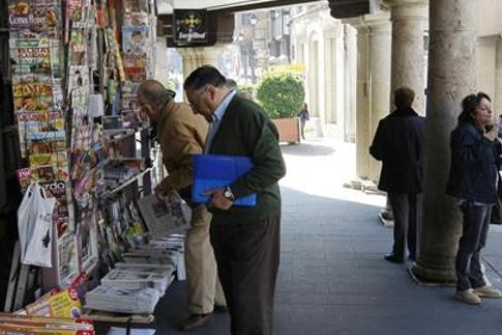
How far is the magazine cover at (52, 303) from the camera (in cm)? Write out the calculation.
Opposite edges: (22, 309), (82, 309)
Real span ≈ 35.4 cm
Span in pixels = 82 - 22 = 60 px
Focal length ≈ 770 px
Distance from the camera = focal length · real span / span in pixels = 770 · 35.4 / 60 = 454.3 cm
